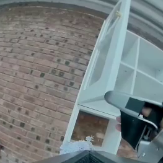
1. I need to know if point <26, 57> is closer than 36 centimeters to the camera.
No.
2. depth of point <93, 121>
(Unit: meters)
0.712 meters.
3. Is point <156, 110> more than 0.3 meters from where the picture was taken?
No.
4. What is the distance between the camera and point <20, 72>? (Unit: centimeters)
82.0 centimeters.
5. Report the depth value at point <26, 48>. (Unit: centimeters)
90.7 centimeters.
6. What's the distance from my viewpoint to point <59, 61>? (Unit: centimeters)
87.9 centimeters.
